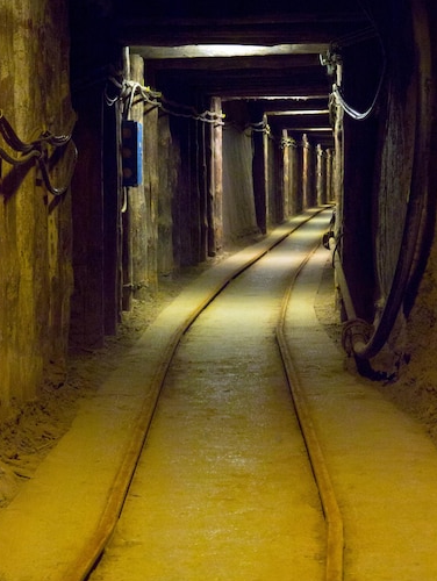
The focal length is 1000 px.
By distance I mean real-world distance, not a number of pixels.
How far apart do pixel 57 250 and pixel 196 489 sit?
2.78m

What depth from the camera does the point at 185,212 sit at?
62.9 feet

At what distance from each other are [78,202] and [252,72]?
7187mm

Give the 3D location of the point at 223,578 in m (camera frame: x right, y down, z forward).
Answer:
(0.02, 1.33, 4.63)

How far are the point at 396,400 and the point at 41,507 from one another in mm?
3657

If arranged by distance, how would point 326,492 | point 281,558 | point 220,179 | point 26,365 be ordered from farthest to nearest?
point 220,179, point 26,365, point 326,492, point 281,558

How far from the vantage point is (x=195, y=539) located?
5.17 meters

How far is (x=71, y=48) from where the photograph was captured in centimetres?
1062

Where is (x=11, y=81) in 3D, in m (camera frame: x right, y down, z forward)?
(-1.39, -1.40, 6.65)

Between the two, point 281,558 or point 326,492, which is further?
point 326,492

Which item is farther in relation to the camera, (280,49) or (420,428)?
(280,49)

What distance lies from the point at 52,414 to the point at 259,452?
1.78 meters

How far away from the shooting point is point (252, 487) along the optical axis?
240 inches

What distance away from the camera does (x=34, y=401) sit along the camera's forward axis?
7428mm

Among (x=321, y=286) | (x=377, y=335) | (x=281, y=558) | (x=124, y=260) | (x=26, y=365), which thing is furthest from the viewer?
(x=321, y=286)

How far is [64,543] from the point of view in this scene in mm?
5056

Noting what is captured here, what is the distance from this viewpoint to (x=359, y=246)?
11283 millimetres

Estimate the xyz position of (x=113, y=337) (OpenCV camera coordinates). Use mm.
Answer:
(-1217, 545, 11534)

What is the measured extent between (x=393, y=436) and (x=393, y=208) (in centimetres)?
286

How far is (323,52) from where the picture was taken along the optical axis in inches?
514

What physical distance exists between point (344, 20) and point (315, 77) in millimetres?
7599

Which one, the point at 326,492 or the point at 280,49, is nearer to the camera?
the point at 326,492

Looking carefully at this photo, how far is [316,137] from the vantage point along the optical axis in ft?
148
